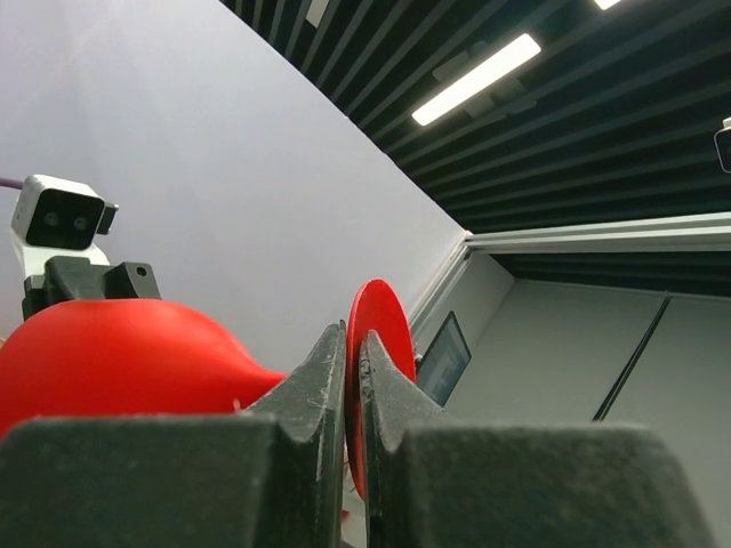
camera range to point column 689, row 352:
256.0 centimeters.
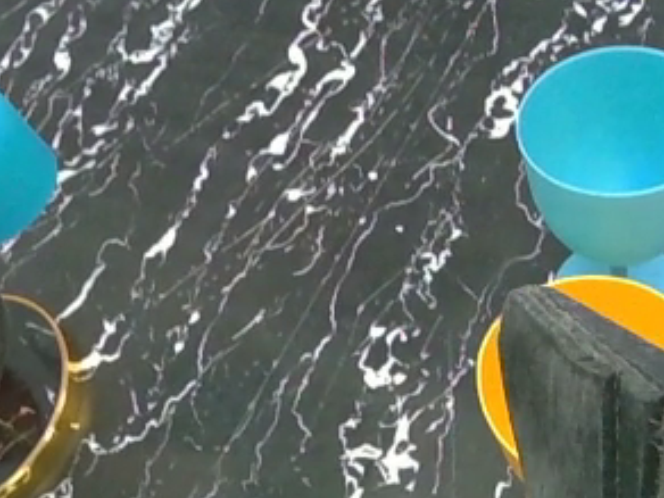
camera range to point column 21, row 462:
54.6 centimeters.
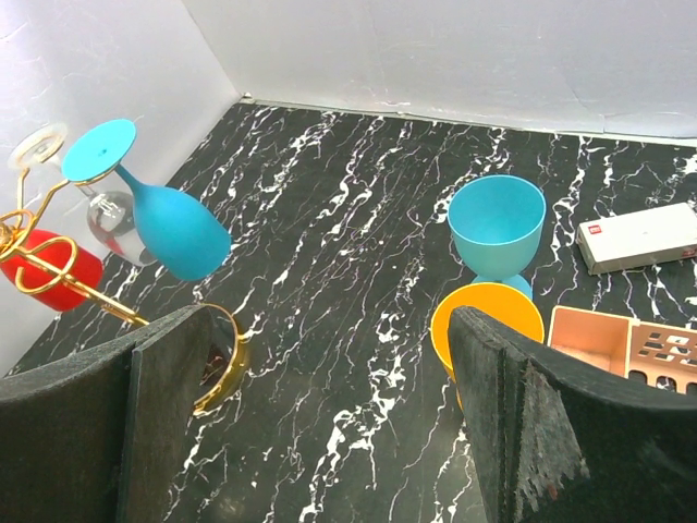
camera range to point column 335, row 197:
69.2 centimeters.
